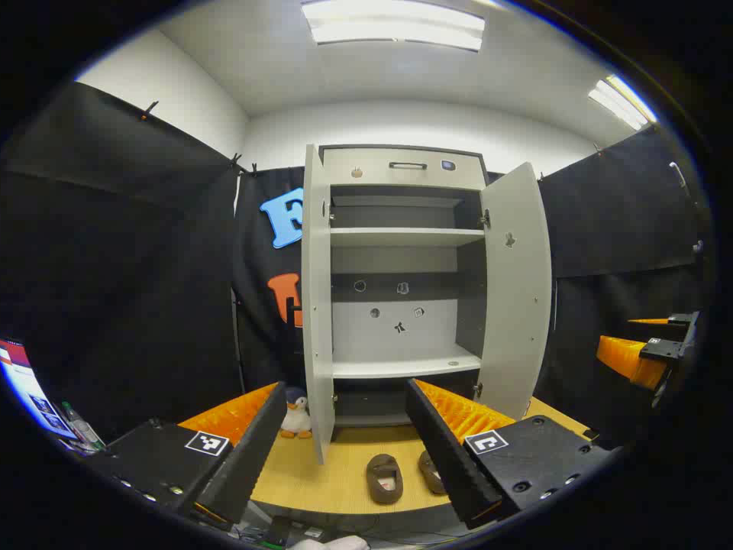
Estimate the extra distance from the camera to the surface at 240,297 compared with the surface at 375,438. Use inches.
16.8
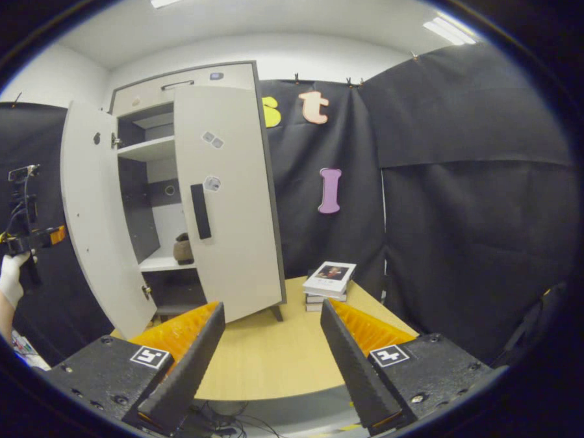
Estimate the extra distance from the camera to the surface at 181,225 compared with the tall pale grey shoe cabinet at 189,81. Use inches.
13.7
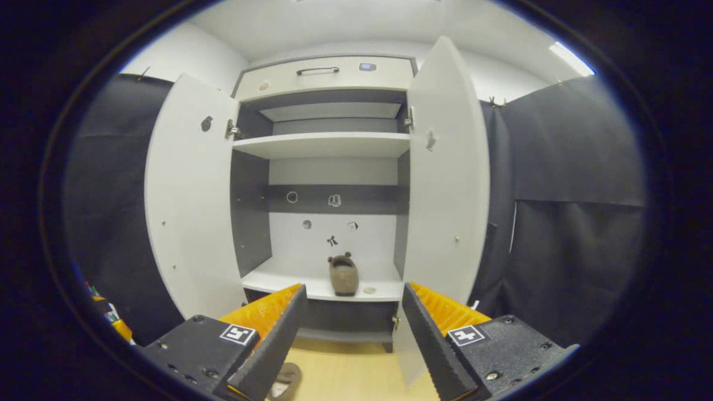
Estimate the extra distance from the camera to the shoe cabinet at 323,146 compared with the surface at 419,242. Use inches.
6.0
